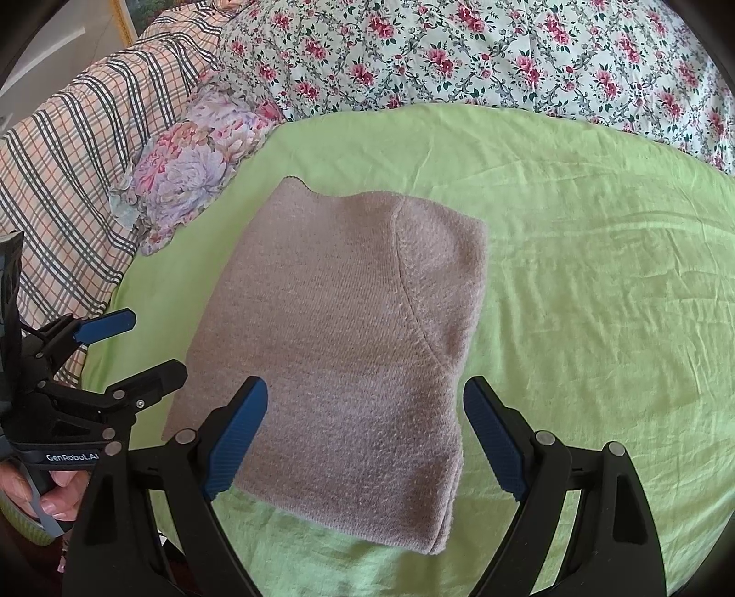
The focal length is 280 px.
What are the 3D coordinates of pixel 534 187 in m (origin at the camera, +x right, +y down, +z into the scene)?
(0.204, -0.148, 0.278)

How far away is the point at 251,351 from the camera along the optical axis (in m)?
0.20

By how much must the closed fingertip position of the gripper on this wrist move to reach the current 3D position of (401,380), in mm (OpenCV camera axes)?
(20, 5, 33)

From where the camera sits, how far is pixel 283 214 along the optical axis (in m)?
0.27

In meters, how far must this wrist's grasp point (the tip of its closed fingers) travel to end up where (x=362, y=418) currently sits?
0.04

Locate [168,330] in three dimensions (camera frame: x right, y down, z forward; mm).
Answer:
(-248, 27, 295)

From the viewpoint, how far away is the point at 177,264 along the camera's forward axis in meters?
0.39

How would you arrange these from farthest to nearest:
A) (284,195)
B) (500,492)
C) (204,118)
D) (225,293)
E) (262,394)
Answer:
(204,118)
(284,195)
(225,293)
(500,492)
(262,394)

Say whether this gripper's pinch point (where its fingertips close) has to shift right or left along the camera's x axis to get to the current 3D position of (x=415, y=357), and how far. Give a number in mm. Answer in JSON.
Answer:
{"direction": "right", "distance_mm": 29}

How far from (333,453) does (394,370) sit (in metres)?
0.06

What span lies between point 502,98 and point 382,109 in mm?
216

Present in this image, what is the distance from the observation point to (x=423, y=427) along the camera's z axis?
14.4 centimetres

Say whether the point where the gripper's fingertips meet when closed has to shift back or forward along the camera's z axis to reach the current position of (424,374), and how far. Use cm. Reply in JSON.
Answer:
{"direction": "forward", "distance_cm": 3.1}

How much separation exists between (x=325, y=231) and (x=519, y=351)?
7.63 inches

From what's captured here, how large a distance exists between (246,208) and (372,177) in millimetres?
213

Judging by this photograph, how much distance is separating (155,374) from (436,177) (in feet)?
1.16

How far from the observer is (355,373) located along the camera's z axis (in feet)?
0.56

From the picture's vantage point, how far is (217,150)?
480 mm

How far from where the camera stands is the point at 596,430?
12.9 centimetres

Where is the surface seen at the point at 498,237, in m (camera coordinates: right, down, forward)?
(0.138, -0.075, 0.267)

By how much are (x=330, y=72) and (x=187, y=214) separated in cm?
39.9

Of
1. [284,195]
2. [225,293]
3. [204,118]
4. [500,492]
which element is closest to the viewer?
[500,492]

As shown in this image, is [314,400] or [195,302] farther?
[195,302]

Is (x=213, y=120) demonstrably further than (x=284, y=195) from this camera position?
Yes

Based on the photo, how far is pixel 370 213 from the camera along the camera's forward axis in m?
0.25

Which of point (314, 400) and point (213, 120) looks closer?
point (314, 400)

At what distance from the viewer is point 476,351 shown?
0.683 ft
